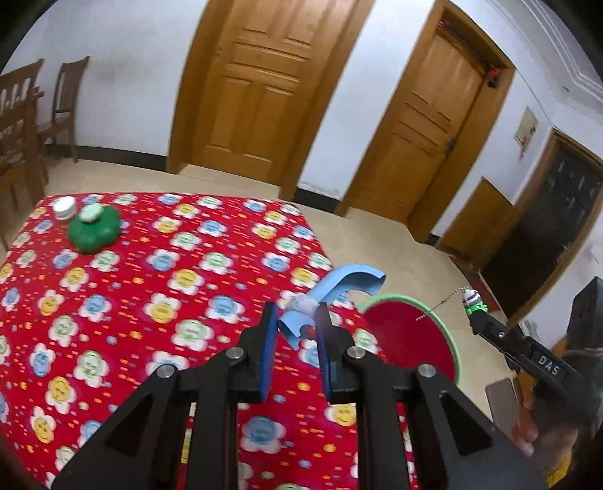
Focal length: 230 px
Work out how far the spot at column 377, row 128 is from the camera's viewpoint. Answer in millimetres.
It's roughly 1344 mm from the lens.
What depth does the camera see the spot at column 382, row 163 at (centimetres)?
173.5 cm or so.
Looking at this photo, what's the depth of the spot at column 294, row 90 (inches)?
Somewhere near 52.4 in.
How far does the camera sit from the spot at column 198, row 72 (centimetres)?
Estimated at 110.0 cm.
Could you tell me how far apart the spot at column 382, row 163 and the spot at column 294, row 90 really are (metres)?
I get 0.913 m.
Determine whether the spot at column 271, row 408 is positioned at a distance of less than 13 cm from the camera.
nope
